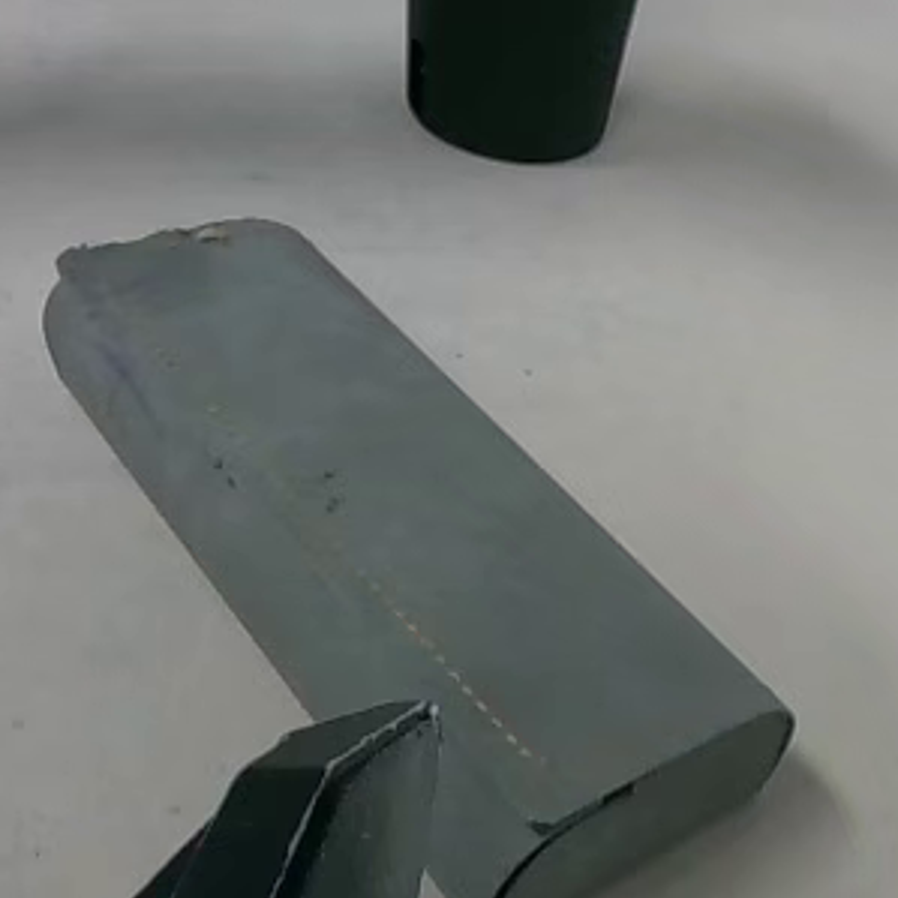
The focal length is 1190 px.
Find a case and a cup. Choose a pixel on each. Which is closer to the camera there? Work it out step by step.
Case: pixel (415, 599), depth ~ 16.1 cm
Cup: pixel (527, 13), depth ~ 27.6 cm
Depths: 16.1 < 27.6
Closer to the camera: case
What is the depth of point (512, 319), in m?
0.26
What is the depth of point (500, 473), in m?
0.18
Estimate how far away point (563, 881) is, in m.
0.15
